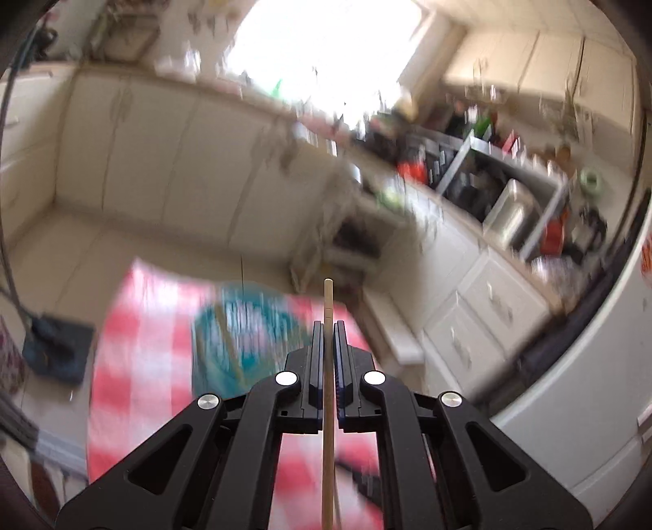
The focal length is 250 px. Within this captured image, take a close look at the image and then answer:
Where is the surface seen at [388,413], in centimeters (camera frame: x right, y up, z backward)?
(1.9, -4.3, -6.2)

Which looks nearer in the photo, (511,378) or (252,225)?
(511,378)

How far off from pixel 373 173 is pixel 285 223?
0.521 m

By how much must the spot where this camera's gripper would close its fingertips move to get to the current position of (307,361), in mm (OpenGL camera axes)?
(-6, -3, 37)

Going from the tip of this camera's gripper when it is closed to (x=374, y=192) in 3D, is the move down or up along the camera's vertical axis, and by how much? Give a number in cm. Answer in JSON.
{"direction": "up", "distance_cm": 36.3}

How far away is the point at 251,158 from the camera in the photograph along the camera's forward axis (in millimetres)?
1014

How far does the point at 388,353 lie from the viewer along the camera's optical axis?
89.4 centimetres

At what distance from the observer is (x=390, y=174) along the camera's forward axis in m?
1.224

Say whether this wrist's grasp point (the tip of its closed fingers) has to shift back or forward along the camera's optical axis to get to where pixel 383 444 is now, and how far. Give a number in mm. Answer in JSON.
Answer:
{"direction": "back", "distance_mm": 72}

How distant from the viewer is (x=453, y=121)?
3.963 feet

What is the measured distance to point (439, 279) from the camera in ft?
3.215

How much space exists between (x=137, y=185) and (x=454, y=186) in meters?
1.600

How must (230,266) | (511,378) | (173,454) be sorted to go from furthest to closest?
(230,266)
(511,378)
(173,454)

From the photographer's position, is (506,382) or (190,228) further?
(190,228)

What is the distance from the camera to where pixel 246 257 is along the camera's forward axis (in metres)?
1.316

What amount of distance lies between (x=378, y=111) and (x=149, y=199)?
1363 millimetres

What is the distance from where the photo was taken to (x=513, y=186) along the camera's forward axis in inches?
33.97

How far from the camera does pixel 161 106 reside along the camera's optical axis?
2.401 ft

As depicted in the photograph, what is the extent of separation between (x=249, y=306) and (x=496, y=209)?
1172 mm

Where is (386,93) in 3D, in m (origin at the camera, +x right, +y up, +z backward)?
(0.453, 1.248, -1.473)

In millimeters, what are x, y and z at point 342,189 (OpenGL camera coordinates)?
(82, 345, -1110)

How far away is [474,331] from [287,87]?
5.547 ft

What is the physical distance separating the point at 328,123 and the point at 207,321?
1618mm

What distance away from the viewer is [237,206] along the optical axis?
113.1cm

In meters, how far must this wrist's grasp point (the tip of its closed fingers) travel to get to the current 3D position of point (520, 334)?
0.830

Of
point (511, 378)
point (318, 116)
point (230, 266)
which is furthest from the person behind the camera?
point (318, 116)

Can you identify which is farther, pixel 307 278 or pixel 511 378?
pixel 307 278
